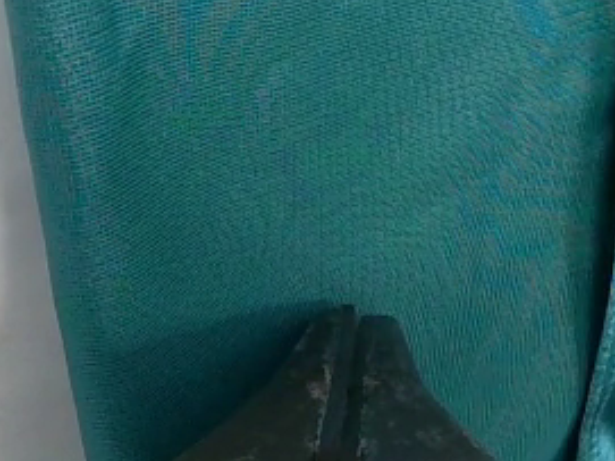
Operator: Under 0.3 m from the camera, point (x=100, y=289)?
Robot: yes
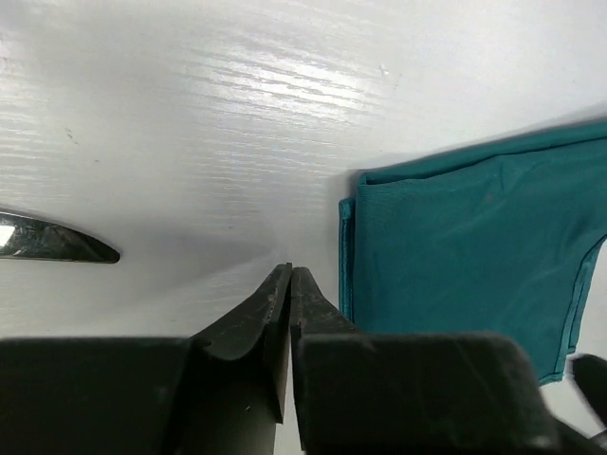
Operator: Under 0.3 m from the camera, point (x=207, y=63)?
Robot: yes
